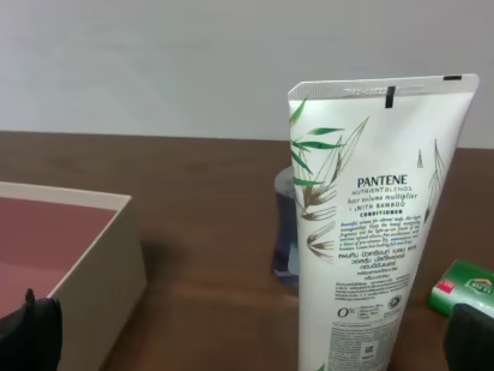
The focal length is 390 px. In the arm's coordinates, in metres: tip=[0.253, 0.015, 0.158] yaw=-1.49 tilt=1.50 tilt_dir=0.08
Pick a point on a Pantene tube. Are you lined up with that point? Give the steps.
Pantene tube: at (375, 228)
Going straight down, the gripper lands: below the picture
Offset right in the picture ≈ 0.052 m
Offset up in the picture ≈ 0.071 m
Picture right, in the arm's axes = (cos(yaw), sin(yaw)) = (cos(-1.49), sin(-1.49)) = (0.081, -0.997)
Picture up, in the arm's axes = (-sin(yaw), cos(yaw)) = (0.997, 0.081)
Move = offset right × picture right + offset up × picture up = 0.052 × (0.081, -0.997) + 0.071 × (0.997, 0.081) = (0.075, -0.046) m
Goal = tip + move = (0.253, 0.015) + (0.075, -0.046) = (0.328, -0.031) m
Distance to move = √(0.075² + (-0.046)²) = 0.088 m
Lined up (within 0.02 m)? 0.088 ≥ 0.02, so no
